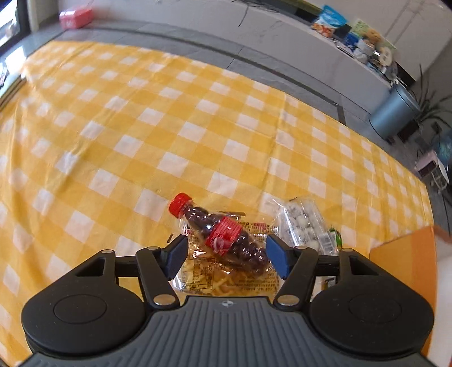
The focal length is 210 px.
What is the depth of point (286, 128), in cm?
30.5
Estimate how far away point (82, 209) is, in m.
0.173
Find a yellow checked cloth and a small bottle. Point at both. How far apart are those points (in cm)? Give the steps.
Yellow checked cloth: at (107, 130), depth ≈ 22.0 cm
Small bottle: at (219, 232), depth ≈ 14.6 cm
Offset across the image ≈ 17.1 cm
Depth offset = 22.0 - 14.6 = 7.4 cm
Distance = sqrt(offset across the image^2 + depth offset^2) = sqrt(17.1^2 + 7.4^2) = 18.6 cm
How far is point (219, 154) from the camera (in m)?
0.251
